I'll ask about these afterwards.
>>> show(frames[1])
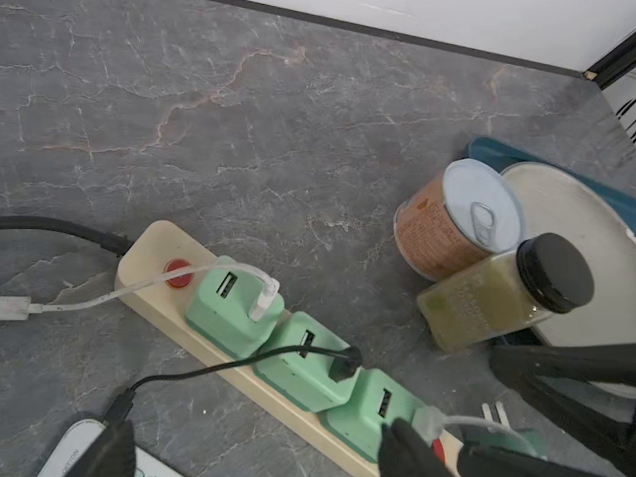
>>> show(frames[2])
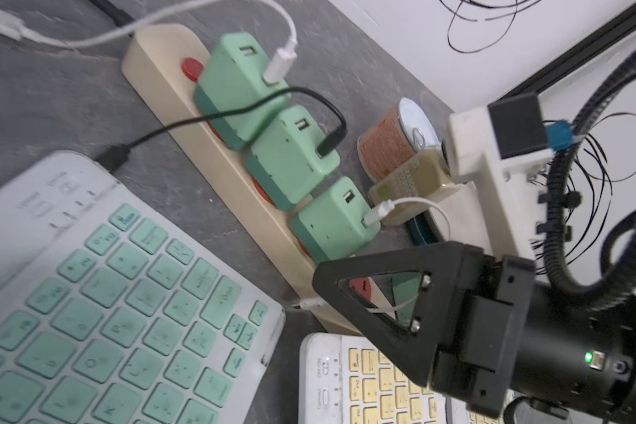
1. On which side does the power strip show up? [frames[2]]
left
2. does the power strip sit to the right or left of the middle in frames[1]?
left
